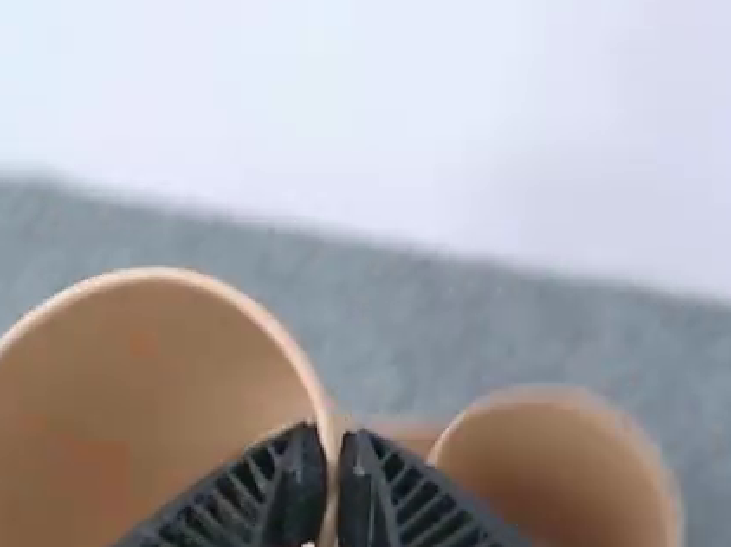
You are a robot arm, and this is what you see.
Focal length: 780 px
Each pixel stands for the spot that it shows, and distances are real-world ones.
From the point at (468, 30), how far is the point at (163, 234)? Roughly 9.8 inches
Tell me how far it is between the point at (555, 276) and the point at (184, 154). Roughly 10.3 inches
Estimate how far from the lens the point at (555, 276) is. Roughly 20.6 inches
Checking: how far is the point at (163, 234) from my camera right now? Roughly 21.3 inches
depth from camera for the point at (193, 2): Roughly 17.9 inches
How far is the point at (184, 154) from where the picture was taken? Roughly 20.9 inches
